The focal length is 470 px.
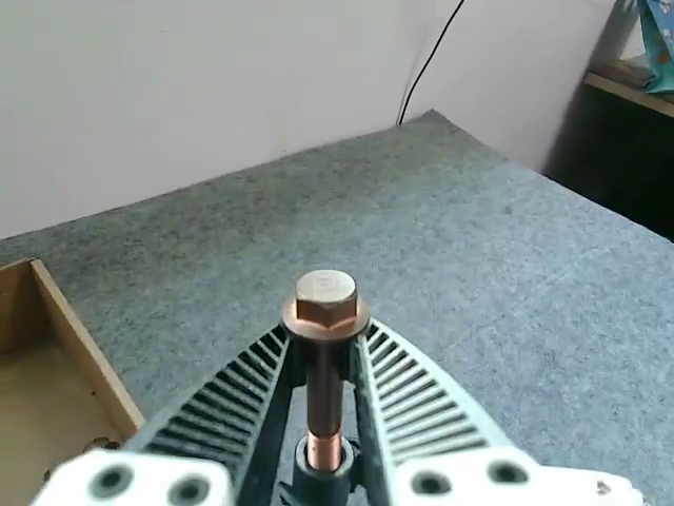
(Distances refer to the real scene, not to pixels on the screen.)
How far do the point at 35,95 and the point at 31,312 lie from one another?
155 mm

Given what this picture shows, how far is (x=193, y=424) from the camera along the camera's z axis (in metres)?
0.090

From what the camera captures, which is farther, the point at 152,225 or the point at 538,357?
the point at 152,225

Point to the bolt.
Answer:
(325,306)

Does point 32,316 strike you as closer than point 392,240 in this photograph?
Yes

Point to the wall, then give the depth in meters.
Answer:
(190,84), 0.414 meters

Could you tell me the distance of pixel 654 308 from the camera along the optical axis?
1.430 ft

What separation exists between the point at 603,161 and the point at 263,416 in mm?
1426

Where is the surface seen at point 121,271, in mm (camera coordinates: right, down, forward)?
(-167, 14, 371)

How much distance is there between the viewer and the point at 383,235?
0.465m

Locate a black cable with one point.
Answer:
(430, 58)

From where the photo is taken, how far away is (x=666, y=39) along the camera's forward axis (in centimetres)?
99.3

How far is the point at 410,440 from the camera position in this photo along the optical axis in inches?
3.35

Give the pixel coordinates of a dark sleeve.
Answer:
[301,464]

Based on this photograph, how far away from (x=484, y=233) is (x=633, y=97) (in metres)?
0.836

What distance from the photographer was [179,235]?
1.353 ft

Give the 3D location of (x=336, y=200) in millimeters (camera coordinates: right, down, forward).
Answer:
(0, -55, 497)

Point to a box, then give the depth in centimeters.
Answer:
(83, 342), 24.6 centimeters

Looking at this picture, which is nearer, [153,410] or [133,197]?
[153,410]

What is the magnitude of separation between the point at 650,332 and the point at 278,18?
0.432 m

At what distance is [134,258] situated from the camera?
1.258 feet

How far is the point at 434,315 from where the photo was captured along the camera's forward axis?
0.390 metres
